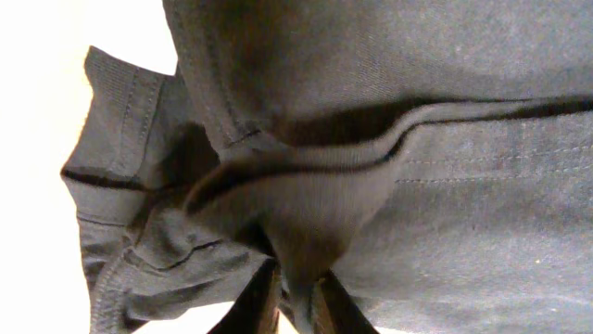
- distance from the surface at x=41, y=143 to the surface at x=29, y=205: 1.7 in.
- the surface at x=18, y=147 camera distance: 5.5 in.
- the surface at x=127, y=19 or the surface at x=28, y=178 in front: The surface at x=127, y=19.
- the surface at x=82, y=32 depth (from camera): 4.4 in.
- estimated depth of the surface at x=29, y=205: 6.1 in.
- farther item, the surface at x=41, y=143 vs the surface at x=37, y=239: The surface at x=37, y=239.
